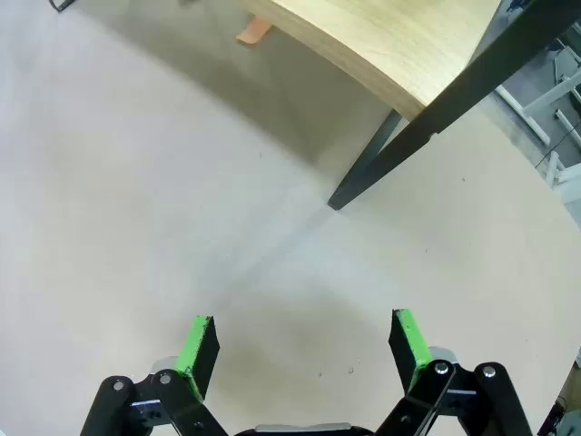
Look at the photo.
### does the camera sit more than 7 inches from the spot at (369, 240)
Yes.

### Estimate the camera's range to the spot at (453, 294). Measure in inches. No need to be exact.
11 inches.

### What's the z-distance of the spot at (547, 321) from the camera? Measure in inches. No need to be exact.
11 inches.

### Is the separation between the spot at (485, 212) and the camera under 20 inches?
Yes.

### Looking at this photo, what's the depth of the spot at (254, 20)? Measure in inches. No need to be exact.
12 inches.

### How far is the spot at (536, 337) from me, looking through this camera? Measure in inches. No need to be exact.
11 inches.

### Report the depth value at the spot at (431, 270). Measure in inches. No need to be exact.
11 inches.

